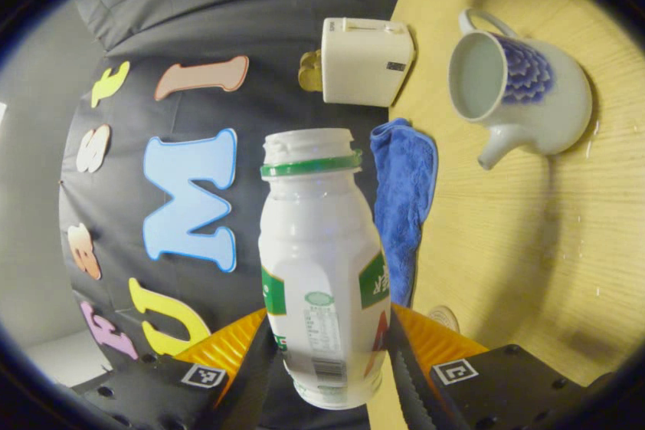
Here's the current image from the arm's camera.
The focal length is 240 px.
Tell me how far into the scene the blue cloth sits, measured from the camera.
Approximately 38.3 cm
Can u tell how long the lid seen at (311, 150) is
Approximately 3.1 cm
